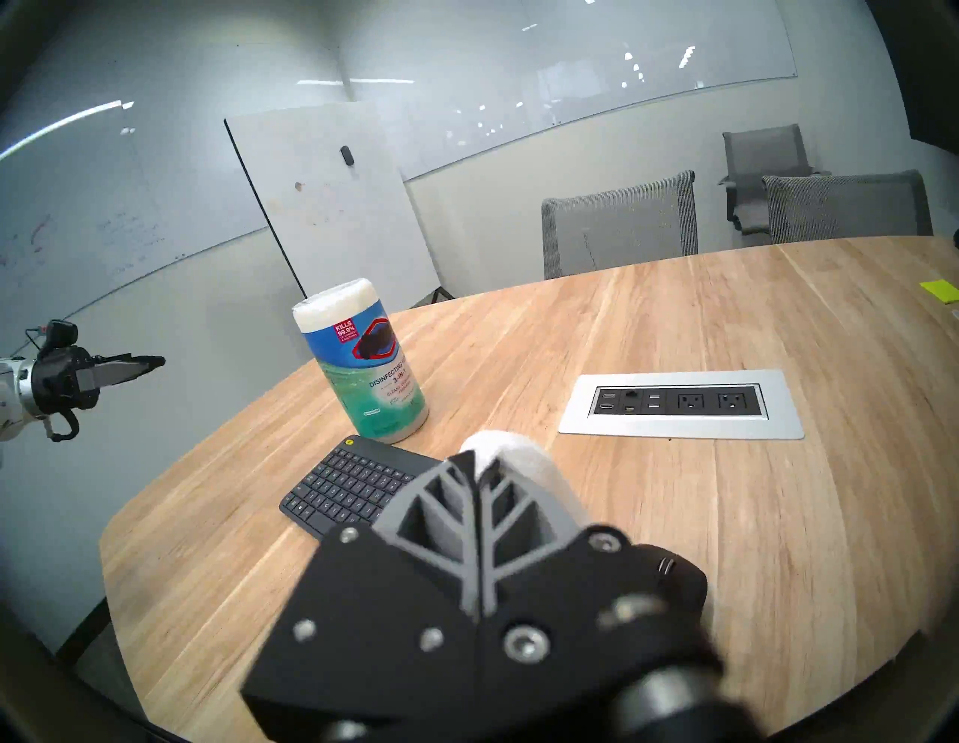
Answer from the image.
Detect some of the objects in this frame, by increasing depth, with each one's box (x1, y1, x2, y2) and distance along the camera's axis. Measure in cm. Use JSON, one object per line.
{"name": "table power outlet panel", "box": [560, 370, 804, 439], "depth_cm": 34.9}
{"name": "black keyboard", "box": [279, 436, 439, 541], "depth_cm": 41.9}
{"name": "disinfecting wipes canister", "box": [293, 279, 428, 443], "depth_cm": 42.6}
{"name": "gray mesh chair", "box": [542, 170, 698, 279], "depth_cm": 91.5}
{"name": "gray mesh chair", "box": [719, 124, 818, 235], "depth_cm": 169.9}
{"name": "white board", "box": [226, 103, 439, 312], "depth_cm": 215.0}
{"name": "white board", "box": [328, 0, 796, 179], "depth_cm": 235.4}

